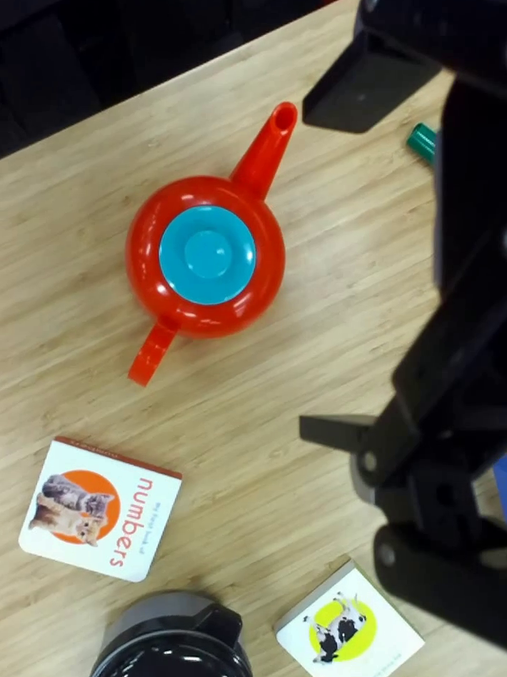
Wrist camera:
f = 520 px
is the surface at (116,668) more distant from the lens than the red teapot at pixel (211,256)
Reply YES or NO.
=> YES
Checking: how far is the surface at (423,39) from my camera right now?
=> Approx. 9.5 cm
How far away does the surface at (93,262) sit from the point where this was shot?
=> Approx. 39.3 cm
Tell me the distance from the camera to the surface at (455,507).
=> Approx. 11.1 cm
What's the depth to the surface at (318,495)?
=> Approx. 43.0 cm
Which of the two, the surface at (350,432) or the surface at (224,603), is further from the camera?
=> The surface at (224,603)
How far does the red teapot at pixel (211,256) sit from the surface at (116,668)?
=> Approx. 29.4 cm
